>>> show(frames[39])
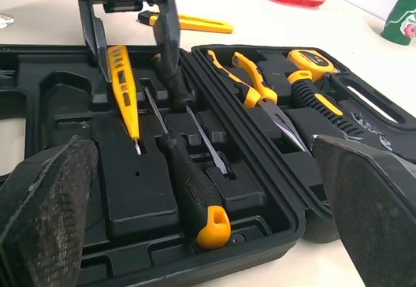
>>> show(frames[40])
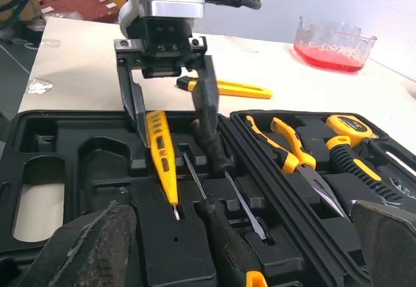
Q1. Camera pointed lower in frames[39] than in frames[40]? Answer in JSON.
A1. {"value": "yes"}

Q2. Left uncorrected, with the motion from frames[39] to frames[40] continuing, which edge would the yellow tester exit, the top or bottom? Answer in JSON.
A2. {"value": "bottom"}

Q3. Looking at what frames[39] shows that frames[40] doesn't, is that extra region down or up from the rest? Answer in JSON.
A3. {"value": "down"}

